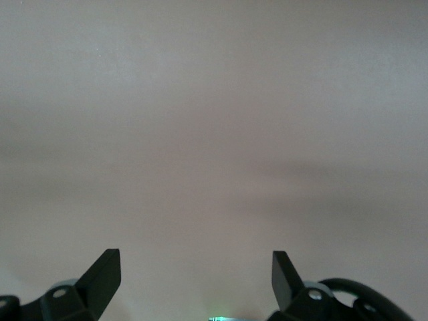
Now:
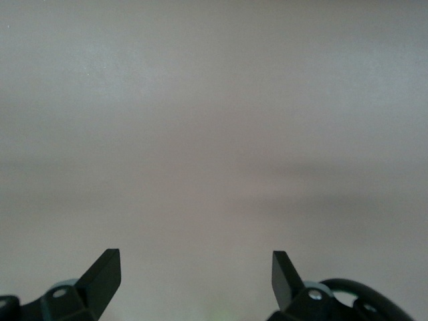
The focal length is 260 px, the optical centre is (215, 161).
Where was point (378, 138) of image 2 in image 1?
[388, 135]
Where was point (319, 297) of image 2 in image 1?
on the gripper
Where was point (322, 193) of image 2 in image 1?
[328, 187]
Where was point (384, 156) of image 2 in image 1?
[393, 153]
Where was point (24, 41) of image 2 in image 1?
[36, 17]
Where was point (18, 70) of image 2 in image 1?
[29, 47]
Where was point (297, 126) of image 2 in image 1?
[308, 118]
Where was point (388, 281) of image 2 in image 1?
[388, 277]
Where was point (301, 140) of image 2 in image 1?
[311, 133]
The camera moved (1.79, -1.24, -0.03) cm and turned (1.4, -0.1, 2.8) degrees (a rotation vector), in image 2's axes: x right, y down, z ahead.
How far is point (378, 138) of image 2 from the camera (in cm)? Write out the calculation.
In image 1: (388, 135)
Lens distortion: small
Corrected for the turn = (388, 135) rotated by (-1.4, 0.1, -2.8) degrees = (387, 133)
Shift in x = 387 - 378 = 9 px, too small to triangulate
Estimated depth ≈ 55.1 cm
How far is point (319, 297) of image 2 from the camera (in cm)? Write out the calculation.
In image 1: it moves with the camera, so can't triangulate
Estimated depth ≈ 10.2 cm
